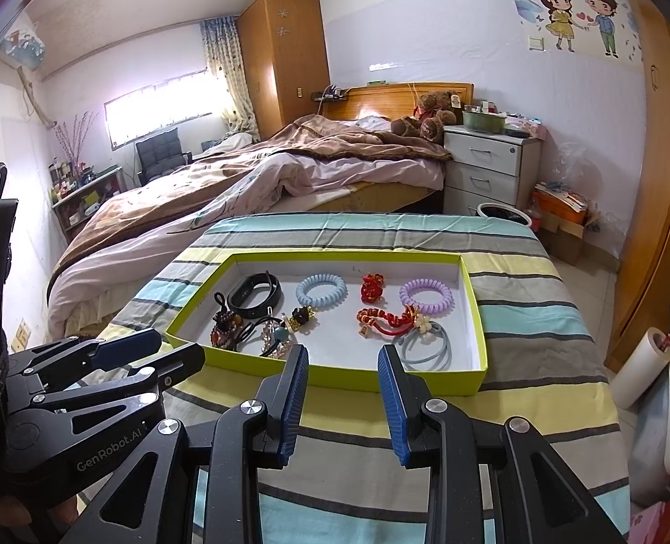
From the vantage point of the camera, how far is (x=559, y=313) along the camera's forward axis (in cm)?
22.0

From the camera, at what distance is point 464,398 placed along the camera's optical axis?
0.177 metres

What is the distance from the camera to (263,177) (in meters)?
0.794

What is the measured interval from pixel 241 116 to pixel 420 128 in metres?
2.080

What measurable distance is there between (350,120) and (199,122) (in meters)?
1.588

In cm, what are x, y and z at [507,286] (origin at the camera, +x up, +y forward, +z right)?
(-1.4, 27.2, 19.4)

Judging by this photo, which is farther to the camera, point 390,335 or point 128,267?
point 128,267

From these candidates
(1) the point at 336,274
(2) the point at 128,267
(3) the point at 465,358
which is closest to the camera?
(3) the point at 465,358

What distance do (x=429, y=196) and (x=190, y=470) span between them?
140.0 cm

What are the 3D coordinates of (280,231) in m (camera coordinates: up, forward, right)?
(0.067, 0.453, -0.089)

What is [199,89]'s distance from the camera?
2195 millimetres

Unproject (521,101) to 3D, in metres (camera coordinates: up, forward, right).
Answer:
(0.957, 1.068, 1.013)

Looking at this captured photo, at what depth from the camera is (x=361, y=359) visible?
222 mm

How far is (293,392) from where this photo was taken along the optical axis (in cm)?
8.8

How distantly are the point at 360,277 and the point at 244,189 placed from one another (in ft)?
1.923

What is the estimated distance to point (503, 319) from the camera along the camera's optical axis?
233mm

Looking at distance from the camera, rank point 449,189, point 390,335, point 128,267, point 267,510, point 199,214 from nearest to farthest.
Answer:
point 267,510
point 390,335
point 128,267
point 199,214
point 449,189

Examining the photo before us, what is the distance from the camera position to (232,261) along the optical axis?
340 mm

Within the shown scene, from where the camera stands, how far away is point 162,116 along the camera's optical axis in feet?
6.893

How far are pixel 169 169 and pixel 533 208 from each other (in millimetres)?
2761

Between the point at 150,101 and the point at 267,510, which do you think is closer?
the point at 267,510

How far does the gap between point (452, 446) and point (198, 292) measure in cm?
29.0

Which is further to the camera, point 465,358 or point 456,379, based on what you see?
point 465,358
